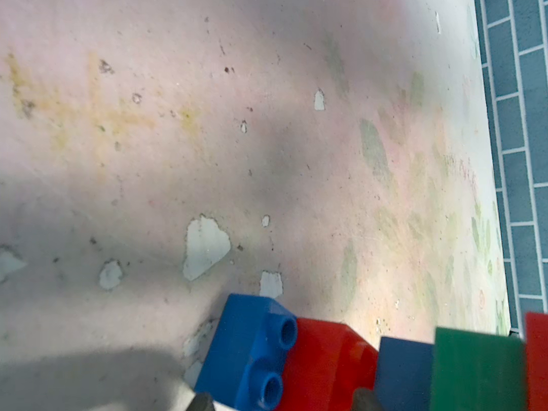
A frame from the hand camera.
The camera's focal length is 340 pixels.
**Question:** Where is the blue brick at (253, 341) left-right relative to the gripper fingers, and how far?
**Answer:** Left: 0.3 inches

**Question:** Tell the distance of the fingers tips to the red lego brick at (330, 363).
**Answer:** Approx. 0.7 inches

